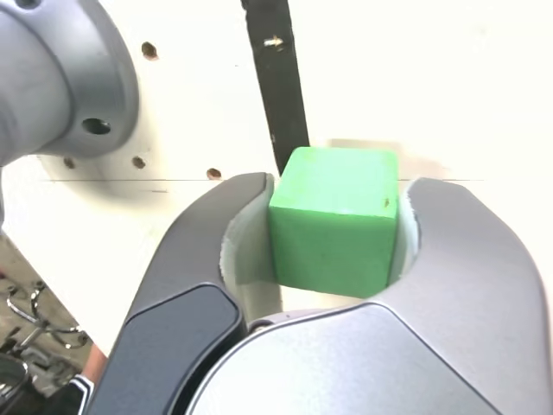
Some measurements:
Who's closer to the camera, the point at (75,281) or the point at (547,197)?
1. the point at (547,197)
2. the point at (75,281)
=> 1.
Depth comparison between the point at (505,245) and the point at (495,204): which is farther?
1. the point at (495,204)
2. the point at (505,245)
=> 1.
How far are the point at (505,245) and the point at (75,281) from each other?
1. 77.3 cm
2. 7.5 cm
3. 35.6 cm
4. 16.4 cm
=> 3.
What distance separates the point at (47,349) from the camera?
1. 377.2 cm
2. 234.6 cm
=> 2.
